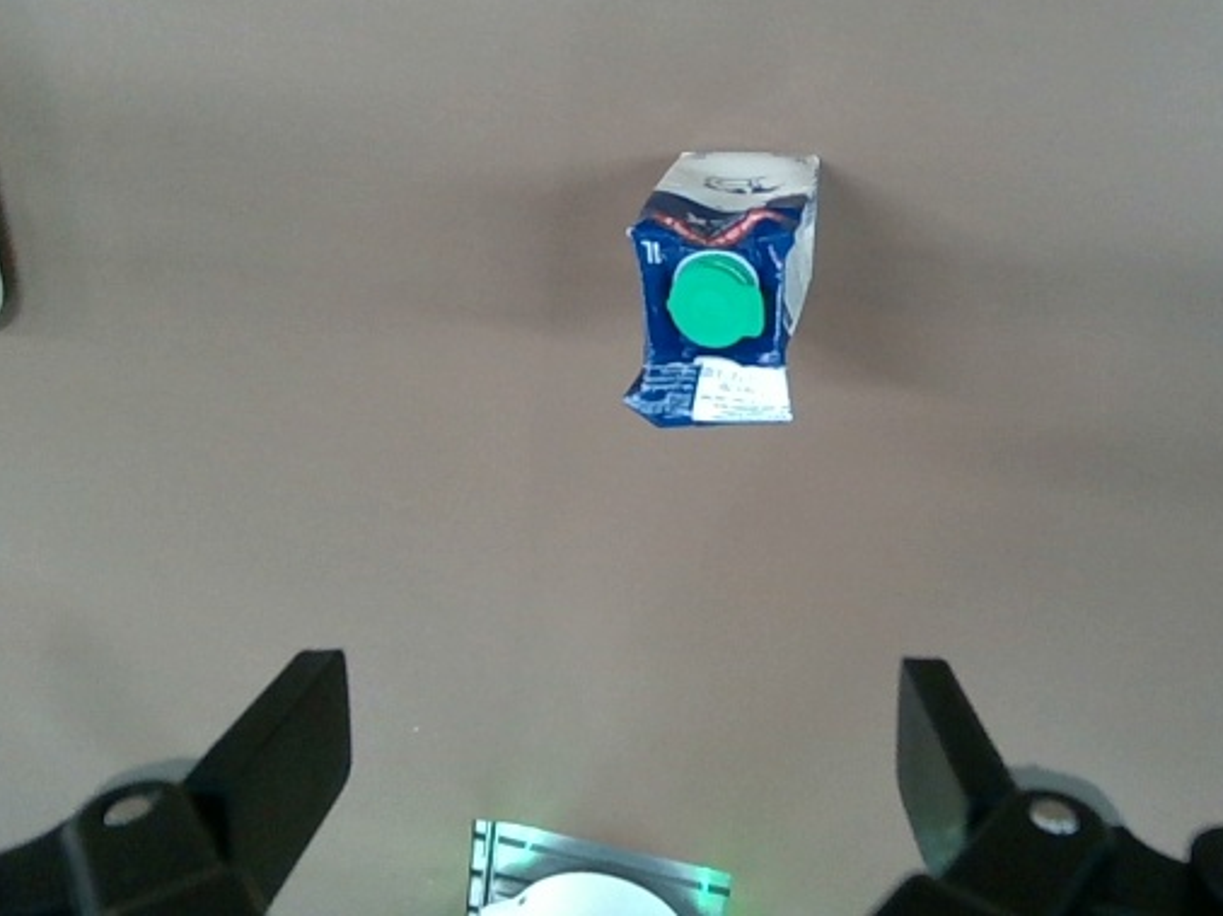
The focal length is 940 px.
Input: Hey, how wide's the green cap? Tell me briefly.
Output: Around 3.4 centimetres across.
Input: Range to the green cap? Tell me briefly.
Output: 33.0 centimetres, roughly.
